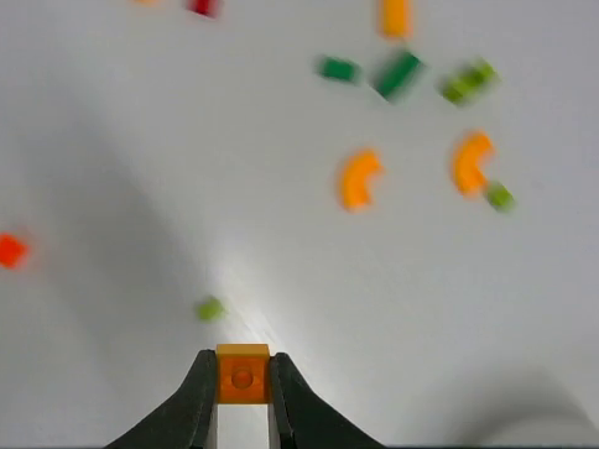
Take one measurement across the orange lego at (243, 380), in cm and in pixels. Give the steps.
Actual size ≈ 1.6 cm
Endpoints: (243, 344), (243, 403)
Size in pixels = 403 - 344 = 59 px
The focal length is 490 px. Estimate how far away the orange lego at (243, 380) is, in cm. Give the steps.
Depth = focal length · actual size / size in pixels = 490 · 1.6 / 59 = 13.3 cm
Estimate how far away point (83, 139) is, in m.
0.294
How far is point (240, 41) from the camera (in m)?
0.304
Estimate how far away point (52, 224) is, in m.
0.293
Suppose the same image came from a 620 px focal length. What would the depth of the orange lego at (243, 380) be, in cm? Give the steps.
Depth = focal length · actual size / size in pixels = 620 · 1.6 / 59 = 16.8 cm
